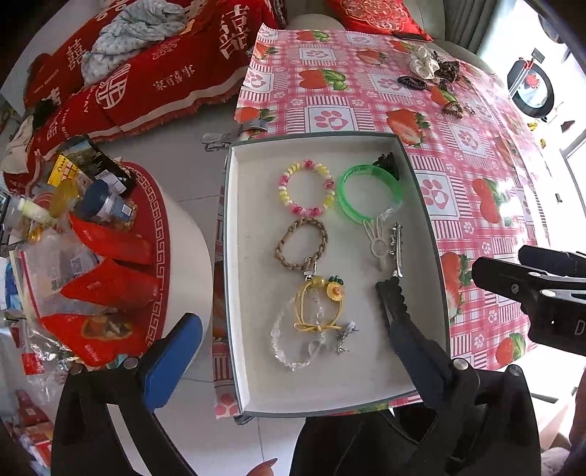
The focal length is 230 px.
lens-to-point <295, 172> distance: 25.5 centimetres.
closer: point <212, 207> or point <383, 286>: Point <383, 286>.
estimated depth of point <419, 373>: 7.2 centimetres.
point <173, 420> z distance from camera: 64.5 centimetres.
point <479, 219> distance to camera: 23.8 centimetres.
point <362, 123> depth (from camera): 28.3 centimetres.
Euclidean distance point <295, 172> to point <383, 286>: 16.1 centimetres.
